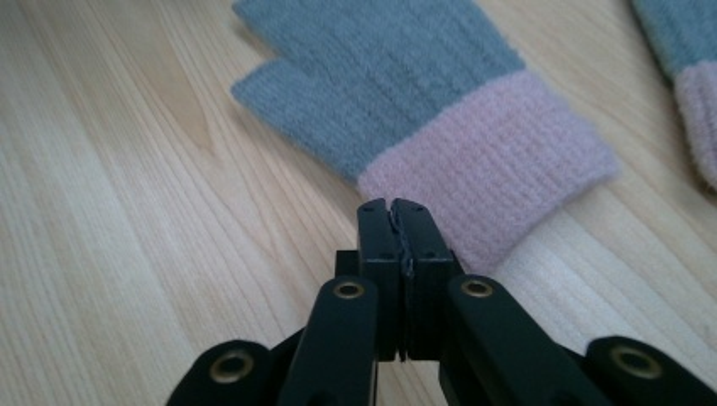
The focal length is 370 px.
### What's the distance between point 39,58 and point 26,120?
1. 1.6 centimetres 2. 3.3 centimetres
2.

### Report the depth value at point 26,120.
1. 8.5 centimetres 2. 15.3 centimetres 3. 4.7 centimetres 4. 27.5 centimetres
2.

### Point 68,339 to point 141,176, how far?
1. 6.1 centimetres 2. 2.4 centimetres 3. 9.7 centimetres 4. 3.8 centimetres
1.

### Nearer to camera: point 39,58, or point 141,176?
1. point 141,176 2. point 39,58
1.

